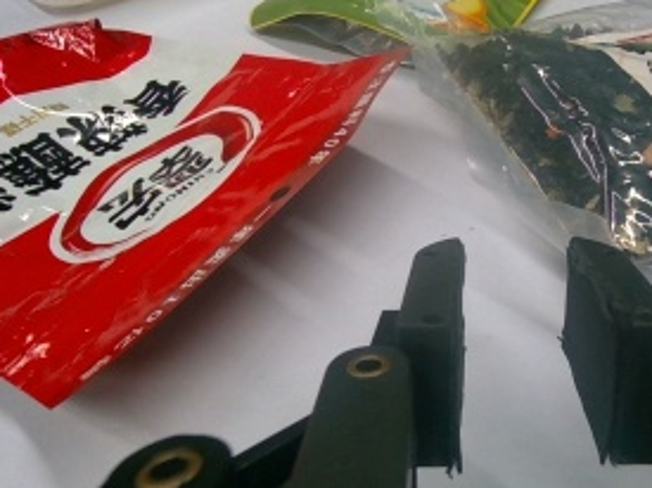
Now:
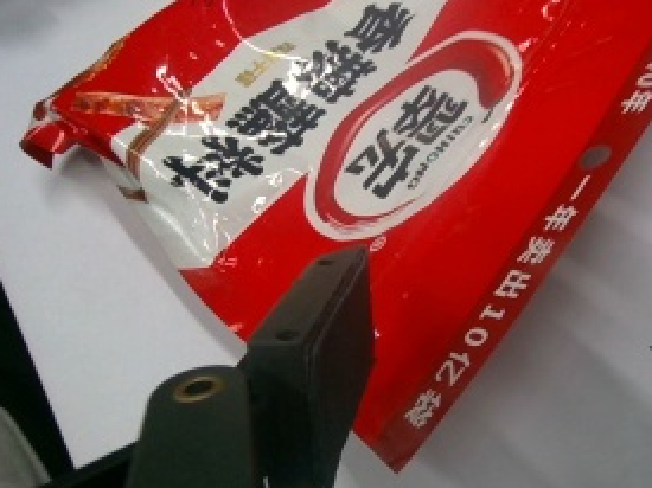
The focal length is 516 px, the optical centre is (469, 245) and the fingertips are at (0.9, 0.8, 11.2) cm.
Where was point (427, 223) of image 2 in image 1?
[152, 246]
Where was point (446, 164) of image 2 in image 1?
[180, 202]
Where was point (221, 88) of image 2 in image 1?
out of view
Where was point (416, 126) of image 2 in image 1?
[168, 176]
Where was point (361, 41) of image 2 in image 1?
[139, 108]
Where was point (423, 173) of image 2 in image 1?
[159, 209]
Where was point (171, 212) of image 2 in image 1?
out of view
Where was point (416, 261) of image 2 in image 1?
[135, 273]
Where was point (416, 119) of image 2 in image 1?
[170, 170]
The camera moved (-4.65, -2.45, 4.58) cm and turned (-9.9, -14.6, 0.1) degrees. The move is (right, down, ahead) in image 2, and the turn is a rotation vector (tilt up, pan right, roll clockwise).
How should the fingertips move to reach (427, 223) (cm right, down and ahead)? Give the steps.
Same point in image 1: (152, 246)
Lens distortion: small
Corrected for the turn = (152, 246) rotated by (9.9, 14.6, -0.1) degrees = (309, 161)
Shift in x = 309 - 427 = -118 px
Pixels from centre = 309 - 469 = -160 px
Depth = (focal length * move right - pixels from centre * move ahead) / shift = (516 * (-4.65) - (-160) * 4.58) / (-118) = (-2399.4 - (-732.8)) / (-118) = -1666.6 / (-118) = 14.1 cm
Right of the camera = (x - centre x) * depth / focal length = (427 - 469) * 14.1 / 516 = -1.1 cm
Down from the camera = (y - centre y) * depth / focal length = (223 - 245) * 14.1 / 516 = -0.6 cm
From the fingertips = (right, down, depth) - fingertips = (-1.1, -0.6, 14.1) - (0.9, 0.8, 11.2) = (-2.0, -1.4, 2.9) cm
If I closed now, would that point be between the fingertips? no
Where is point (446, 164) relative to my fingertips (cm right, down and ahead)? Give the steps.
Same point in image 1: (180, 202)
Lens distortion: small
Corrected for the turn = (180, 202) rotated by (9.9, 14.6, -0.1) degrees = (329, 119)
Shift in x = 329 - 446 = -117 px
Pixels from centre = 329 - 469 = -140 px
Depth = (focal length * move right - pixels from centre * move ahead) / shift = (516 * (-4.65) - (-140) * 4.58) / (-117) = (-2399.4 - (-641.2)) / (-117) = -1758.2 / (-117) = 15.0 cm
Right of the camera = (x - centre x) * depth / focal length = (446 - 469) * 15.0 / 516 = -0.7 cm
Down from the camera = (y - centre y) * depth / focal length = (164 - 245) * 15.0 / 516 = -2.4 cm
From the fingertips = (right, down, depth) - fingertips = (-0.7, -2.4, 15.0) - (0.9, 0.8, 11.2) = (-1.6, -3.2, 3.8) cm
If I closed now, would that point be between the fingertips? no
